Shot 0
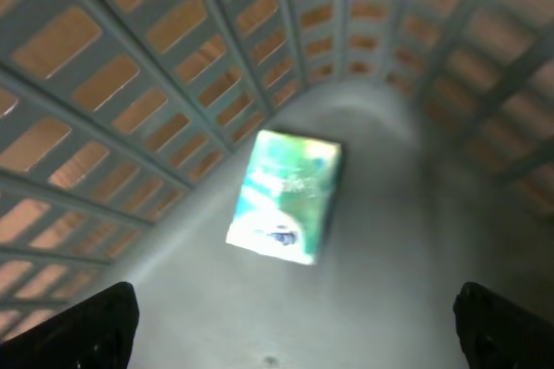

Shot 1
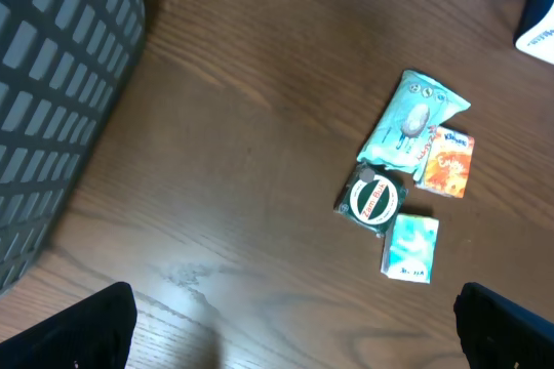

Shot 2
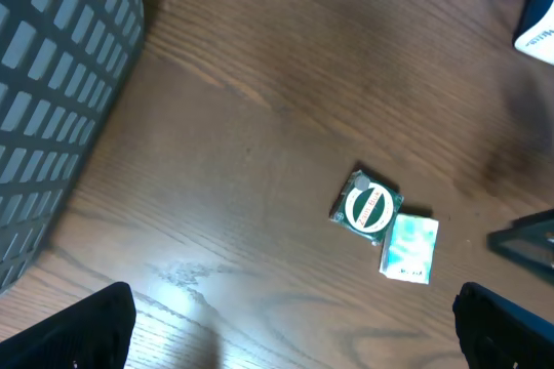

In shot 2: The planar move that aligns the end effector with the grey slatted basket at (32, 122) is 17.7 centimetres left and 1.2 centimetres up.
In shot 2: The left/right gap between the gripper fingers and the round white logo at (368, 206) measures 8.6 centimetres right.
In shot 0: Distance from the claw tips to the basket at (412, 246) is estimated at 13.3 centimetres.
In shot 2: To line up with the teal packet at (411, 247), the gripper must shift right.
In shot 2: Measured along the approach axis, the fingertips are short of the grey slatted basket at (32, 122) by 14.9 centimetres.
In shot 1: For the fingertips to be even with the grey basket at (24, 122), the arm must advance 14.1 centimetres.
